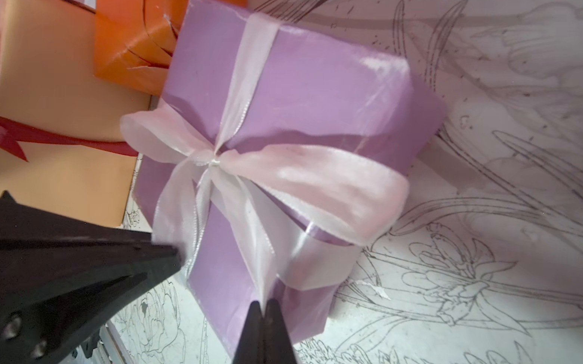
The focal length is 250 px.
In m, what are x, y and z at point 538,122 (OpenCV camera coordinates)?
(0.108, -0.025, 0.125)

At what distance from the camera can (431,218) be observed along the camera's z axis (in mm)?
144

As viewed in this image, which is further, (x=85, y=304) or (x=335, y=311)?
(x=335, y=311)

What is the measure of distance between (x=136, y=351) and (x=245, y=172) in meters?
0.34

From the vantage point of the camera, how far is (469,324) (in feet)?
0.45

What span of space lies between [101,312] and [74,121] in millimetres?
226

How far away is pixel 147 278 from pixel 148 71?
16.4 centimetres

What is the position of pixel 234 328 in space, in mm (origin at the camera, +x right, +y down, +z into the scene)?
(-26, 60, 110)

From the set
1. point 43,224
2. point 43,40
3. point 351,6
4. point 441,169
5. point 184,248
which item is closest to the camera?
point 43,224

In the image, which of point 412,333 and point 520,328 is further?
point 412,333

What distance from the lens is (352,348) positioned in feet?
0.54

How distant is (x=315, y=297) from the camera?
11.9 cm

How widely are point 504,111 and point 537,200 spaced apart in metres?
0.04

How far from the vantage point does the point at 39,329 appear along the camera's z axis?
0.10m

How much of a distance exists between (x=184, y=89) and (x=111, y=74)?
5.45 inches

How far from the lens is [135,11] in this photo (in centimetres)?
16.8

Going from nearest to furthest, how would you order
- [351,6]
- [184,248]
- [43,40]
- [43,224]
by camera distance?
[43,224] → [184,248] → [351,6] → [43,40]

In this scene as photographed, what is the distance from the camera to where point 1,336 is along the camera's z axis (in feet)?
0.27

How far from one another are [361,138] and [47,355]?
0.501ft

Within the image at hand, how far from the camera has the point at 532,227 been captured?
0.411 feet

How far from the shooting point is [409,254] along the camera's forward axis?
0.490 ft

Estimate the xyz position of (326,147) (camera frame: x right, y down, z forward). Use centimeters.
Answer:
(1.2, -1.1, 8.9)

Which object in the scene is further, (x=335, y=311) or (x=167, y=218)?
(x=335, y=311)
